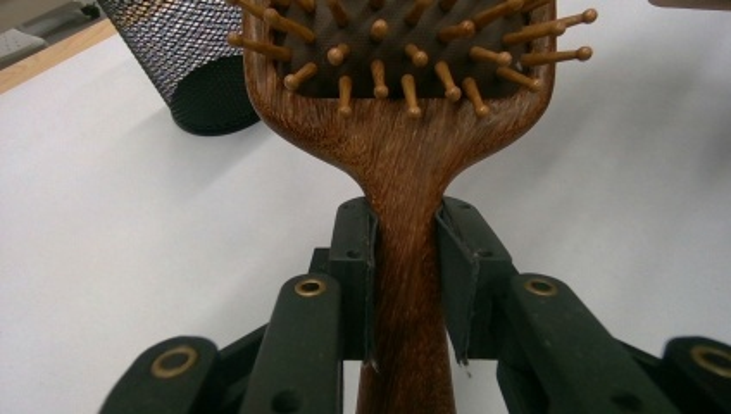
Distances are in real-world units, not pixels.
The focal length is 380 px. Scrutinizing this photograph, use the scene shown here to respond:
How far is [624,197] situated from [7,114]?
430 millimetres

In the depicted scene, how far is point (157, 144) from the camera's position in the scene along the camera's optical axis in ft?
0.827

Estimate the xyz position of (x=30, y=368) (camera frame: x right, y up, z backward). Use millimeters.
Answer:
(-156, -74, -172)

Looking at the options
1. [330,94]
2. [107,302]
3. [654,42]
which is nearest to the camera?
[330,94]

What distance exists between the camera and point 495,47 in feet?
0.289

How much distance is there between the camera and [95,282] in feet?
0.640

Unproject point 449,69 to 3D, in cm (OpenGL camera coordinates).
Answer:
(1.9, 3.2, -8.8)

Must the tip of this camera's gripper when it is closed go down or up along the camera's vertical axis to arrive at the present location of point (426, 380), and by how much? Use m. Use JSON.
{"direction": "down", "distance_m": 0.030}

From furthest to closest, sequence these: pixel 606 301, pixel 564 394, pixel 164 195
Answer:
pixel 164 195
pixel 606 301
pixel 564 394

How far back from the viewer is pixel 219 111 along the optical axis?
0.792 ft

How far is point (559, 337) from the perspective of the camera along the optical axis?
56mm

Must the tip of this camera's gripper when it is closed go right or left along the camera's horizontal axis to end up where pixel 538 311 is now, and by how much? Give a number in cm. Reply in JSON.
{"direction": "right", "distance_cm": 1.9}

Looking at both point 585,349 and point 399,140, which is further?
point 399,140

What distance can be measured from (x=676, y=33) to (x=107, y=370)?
39.4 cm

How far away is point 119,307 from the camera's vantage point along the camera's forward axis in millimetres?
185

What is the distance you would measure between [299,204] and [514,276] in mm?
154

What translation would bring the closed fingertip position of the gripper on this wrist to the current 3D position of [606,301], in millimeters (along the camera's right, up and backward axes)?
(94, -33, -47)

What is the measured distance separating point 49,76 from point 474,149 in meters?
0.386

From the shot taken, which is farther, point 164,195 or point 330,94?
point 164,195

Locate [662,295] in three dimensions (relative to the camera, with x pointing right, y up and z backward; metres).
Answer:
(0.127, -0.038, -0.159)

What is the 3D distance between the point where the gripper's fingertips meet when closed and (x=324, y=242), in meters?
0.086

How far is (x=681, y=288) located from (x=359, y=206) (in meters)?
0.156

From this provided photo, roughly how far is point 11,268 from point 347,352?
23.3 centimetres

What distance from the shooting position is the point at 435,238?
0.297 ft

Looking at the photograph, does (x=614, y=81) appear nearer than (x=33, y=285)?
No

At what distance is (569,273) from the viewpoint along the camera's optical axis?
0.169 metres

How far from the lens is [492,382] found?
147 millimetres
